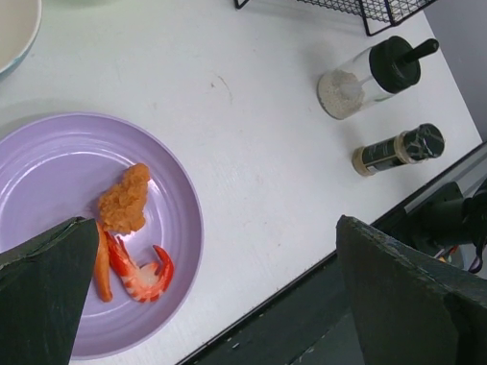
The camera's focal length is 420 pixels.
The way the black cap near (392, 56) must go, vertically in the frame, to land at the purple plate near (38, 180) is down.
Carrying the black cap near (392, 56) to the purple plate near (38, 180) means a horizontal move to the left in the frame.
